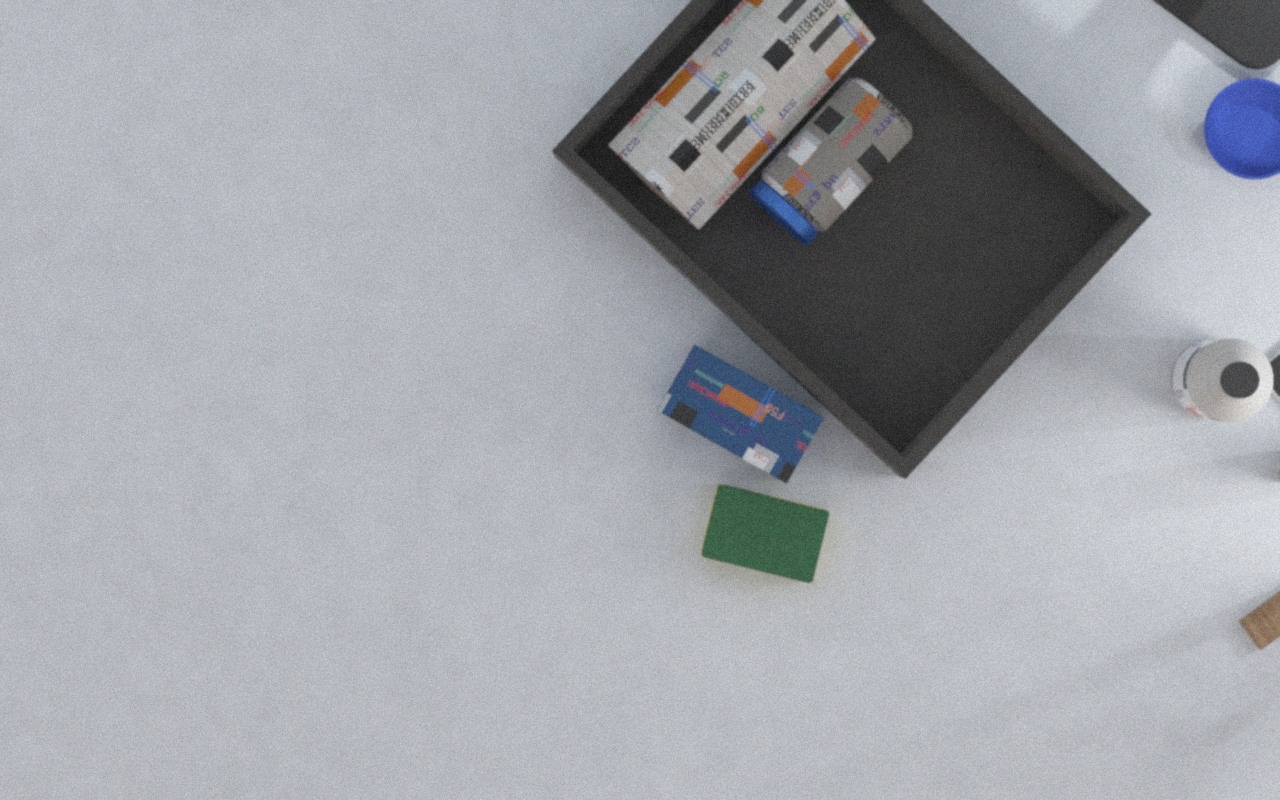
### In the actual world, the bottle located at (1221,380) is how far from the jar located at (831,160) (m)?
About 0.37 metres.

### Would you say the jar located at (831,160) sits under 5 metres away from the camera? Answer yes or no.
Yes.

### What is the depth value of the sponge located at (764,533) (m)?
About 2.86 metres.

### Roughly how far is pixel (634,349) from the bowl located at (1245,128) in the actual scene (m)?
About 0.55 metres.

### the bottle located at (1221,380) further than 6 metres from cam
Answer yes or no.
No.

